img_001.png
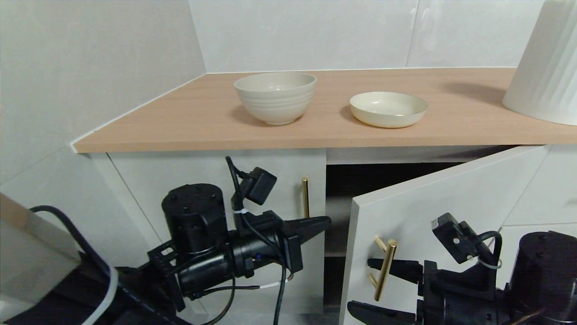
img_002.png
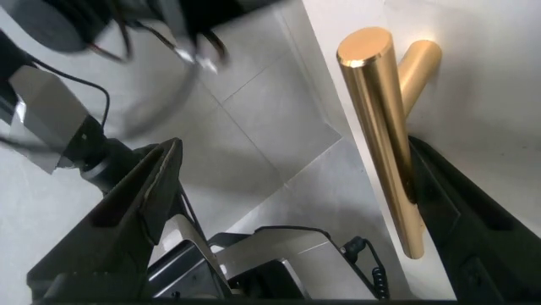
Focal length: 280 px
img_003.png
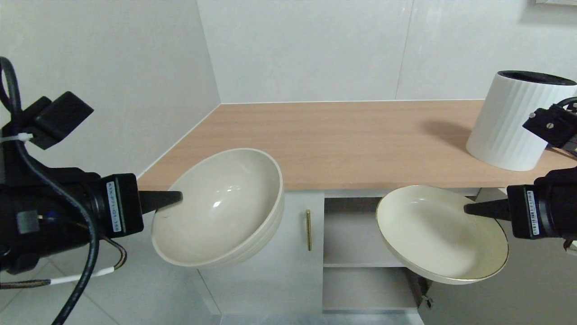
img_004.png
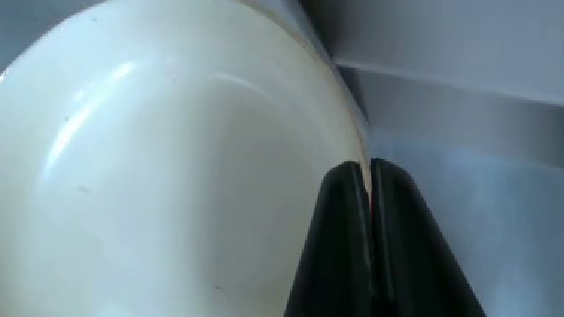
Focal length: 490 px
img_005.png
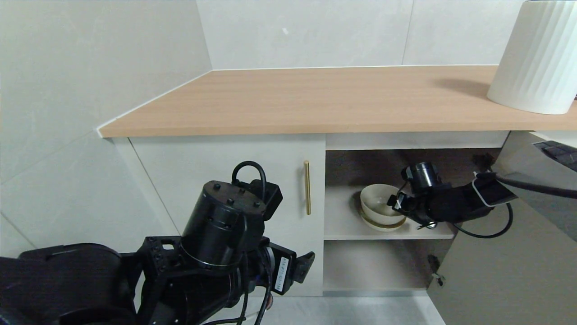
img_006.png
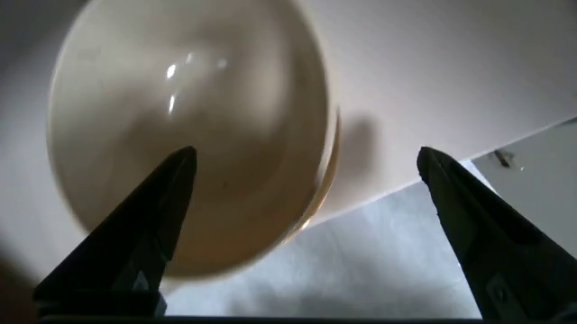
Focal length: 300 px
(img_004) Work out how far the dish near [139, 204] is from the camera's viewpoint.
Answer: 17.4 cm
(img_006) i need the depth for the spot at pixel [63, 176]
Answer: 15.4 cm
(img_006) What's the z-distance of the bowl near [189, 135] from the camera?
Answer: 18.3 cm
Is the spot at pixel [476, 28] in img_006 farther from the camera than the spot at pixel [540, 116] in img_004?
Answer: No
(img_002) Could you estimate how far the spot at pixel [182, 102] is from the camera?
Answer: 60.8 cm
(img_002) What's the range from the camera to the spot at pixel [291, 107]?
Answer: 72.0 cm
